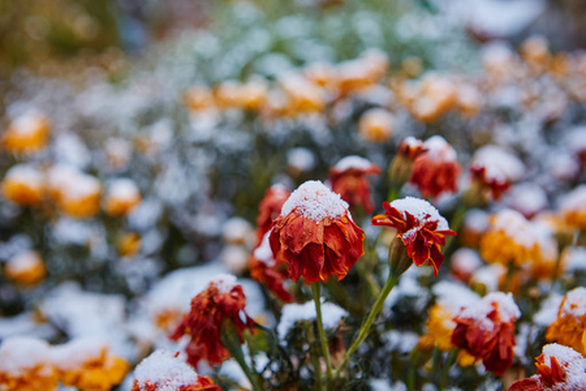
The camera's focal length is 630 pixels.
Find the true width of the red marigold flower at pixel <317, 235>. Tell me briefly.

39 mm, roughly.

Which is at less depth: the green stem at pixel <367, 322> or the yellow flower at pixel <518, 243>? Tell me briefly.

Looks like the green stem.

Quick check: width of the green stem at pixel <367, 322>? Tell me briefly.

Somewhere near 3 mm.

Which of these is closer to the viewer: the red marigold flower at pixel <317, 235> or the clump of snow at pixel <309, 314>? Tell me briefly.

The red marigold flower is the nearer one.

